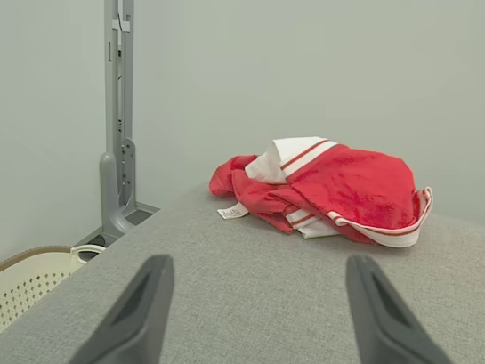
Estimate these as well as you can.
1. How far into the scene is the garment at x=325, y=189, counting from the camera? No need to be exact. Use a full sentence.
The z-distance from the camera to the garment at x=325, y=189 is 45 centimetres.
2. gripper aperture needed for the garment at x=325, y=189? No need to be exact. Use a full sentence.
In reality, the garment at x=325, y=189 is 10 centimetres wide.
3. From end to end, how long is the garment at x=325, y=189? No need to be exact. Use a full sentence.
The span of the garment at x=325, y=189 along its longest direction is 24 centimetres.
